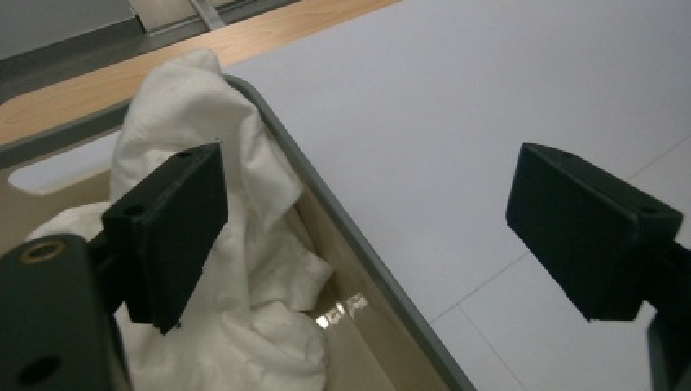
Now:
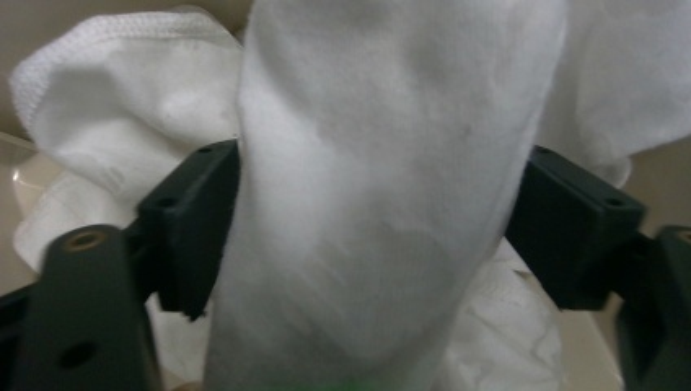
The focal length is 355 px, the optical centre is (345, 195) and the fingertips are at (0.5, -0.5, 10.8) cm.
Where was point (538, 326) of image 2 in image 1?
[304, 338]
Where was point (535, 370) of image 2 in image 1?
[305, 367]
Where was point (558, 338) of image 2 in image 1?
[321, 345]
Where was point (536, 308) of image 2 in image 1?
[300, 326]
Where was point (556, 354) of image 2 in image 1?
[320, 356]
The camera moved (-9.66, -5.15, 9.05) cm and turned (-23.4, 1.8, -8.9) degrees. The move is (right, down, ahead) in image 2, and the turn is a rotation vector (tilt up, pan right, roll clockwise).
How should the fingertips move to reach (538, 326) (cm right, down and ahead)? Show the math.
In image 1: (304, 338)
Lens distortion: small
With the camera's turn undone = (304, 338) rotated by (23.4, -1.8, 8.9) degrees = (286, 179)
Shift in x = 286 - 538 = -252 px
Pixels from centre = 286 - 345 = -59 px
Depth = (focal length * move right - pixels from centre * move ahead) / shift = (355 * (-9.66) - (-59) * 9.05) / (-252) = (-3429.3 - (-533.95)) / (-252) = -2895.35 / (-252) = 11.5 cm
Right of the camera = (x - centre x) * depth / focal length = (538 - 345) * 11.5 / 355 = 6.3 cm
Down from the camera = (y - centre y) * depth / focal length = (326 - 195) * 11.5 / 355 = 4.2 cm
From the fingertips = (right, down, depth) - fingertips = (6.3, 4.2, 11.5) - (0.5, -0.5, 10.8) = (5.8, 4.7, 0.7) cm
Would closing now pinch that exact spot? no
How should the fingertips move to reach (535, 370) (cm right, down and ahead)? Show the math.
In image 1: (305, 367)
Lens distortion: small
With the camera's turn undone = (305, 367) rotated by (23.4, -1.8, 8.9) degrees = (285, 203)
Shift in x = 285 - 535 = -250 px
Pixels from centre = 285 - 345 = -60 px
Depth = (focal length * move right - pixels from centre * move ahead) / shift = (355 * (-9.66) - (-60) * 9.05) / (-250) = (-3429.3 - (-543)) / (-250) = -2886.3 / (-250) = 11.5 cm
Right of the camera = (x - centre x) * depth / focal length = (535 - 345) * 11.5 / 355 = 6.2 cm
Down from the camera = (y - centre y) * depth / focal length = (370 - 195) * 11.5 / 355 = 5.7 cm
From the fingertips = (right, down, depth) - fingertips = (6.2, 5.7, 11.5) - (0.5, -0.5, 10.8) = (5.7, 6.2, 0.7) cm
Would closing now pinch that exact spot? no
